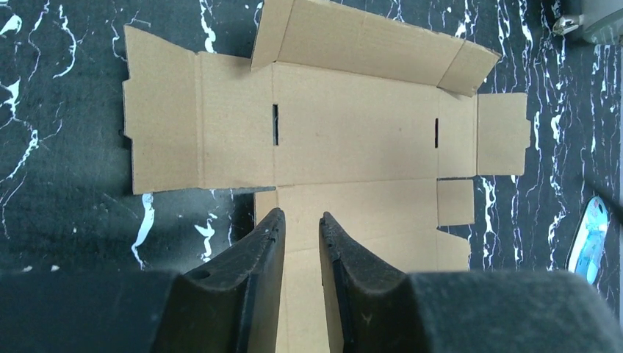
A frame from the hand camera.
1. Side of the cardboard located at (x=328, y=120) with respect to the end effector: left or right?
right
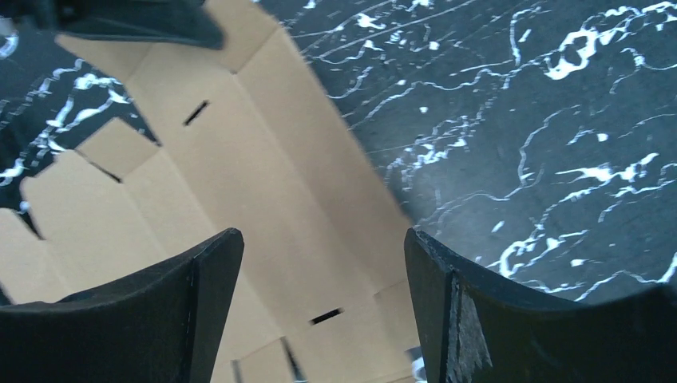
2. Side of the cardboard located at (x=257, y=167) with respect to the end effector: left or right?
left
